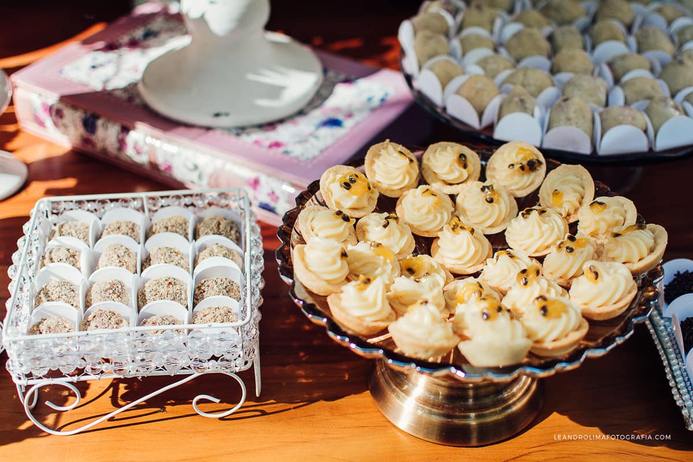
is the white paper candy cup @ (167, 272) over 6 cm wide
no
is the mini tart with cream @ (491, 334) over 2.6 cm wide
yes
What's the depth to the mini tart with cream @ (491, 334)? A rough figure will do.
66 cm
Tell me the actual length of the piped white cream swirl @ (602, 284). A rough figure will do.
4 cm
